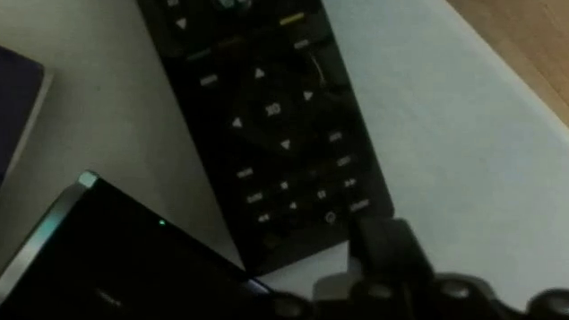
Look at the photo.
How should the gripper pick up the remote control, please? Gently by its sides, avoiding the buttons.
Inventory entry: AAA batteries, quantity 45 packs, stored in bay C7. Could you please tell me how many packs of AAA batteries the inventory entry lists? 45 packs
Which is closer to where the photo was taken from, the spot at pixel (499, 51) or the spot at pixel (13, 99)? spot at pixel (13, 99)
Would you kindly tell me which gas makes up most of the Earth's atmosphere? Nitrogen makes up most of the Earth's atmosphere.
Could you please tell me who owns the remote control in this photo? I'm sorry, but the photo can't show who owns the remote control.
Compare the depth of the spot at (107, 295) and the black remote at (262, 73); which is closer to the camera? spot at (107, 295)
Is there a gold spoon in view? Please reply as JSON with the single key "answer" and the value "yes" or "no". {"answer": "no"}
